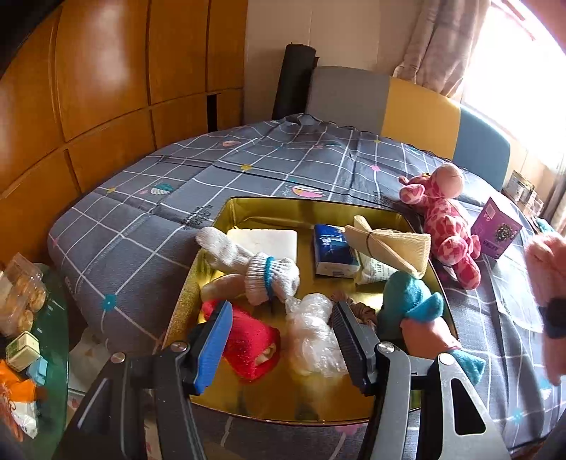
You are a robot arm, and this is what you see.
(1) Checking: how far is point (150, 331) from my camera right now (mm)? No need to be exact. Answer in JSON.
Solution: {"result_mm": 201}
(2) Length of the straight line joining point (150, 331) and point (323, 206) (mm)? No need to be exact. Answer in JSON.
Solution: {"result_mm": 286}
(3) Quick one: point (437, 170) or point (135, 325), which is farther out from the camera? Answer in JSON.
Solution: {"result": "point (437, 170)"}
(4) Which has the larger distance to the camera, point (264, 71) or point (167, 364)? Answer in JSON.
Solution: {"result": "point (264, 71)"}
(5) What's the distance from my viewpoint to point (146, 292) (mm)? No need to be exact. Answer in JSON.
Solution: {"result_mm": 238}
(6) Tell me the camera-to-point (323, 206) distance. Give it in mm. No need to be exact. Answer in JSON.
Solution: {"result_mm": 316}
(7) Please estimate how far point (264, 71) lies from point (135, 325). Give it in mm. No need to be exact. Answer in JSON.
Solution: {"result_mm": 1445}
